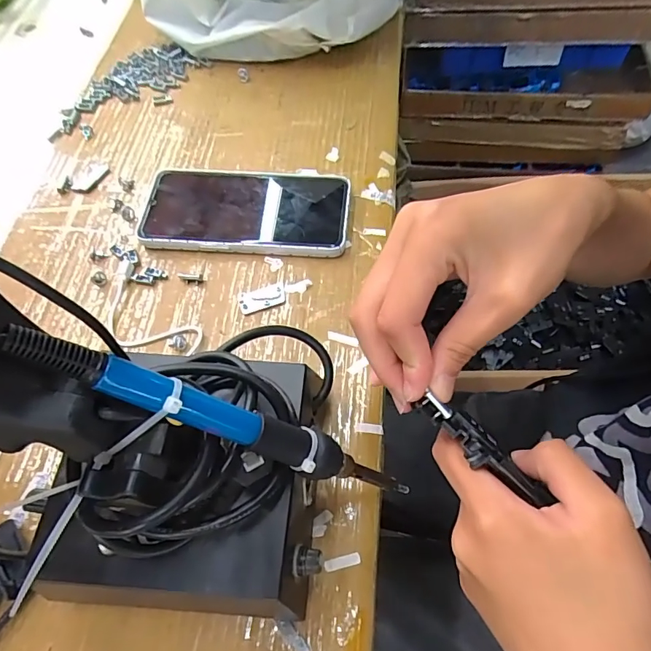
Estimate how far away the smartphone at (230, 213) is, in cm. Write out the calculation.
Edge pixels: (145, 207), (348, 217)
Real size parallel to the image plane ≈ 16.7 cm
Size in the image = √((348 − 145)² + (217 − 207)²) = 203 px
Focal length ≈ 450 px
Depth = focal length × real size / size in the image = 450 × 16.7 / 203 = 37.0 cm
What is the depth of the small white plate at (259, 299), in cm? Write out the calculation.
Edge pixels: (238, 306), (285, 291)
Real size parallel to the image plane ≈ 3.7 cm
Size in the image = √((285 − 238)² + (306 − 291)²) = 49 px
Depth = focal length × real size / size in the image = 450 × 3.7 / 49 = 34.0 cm
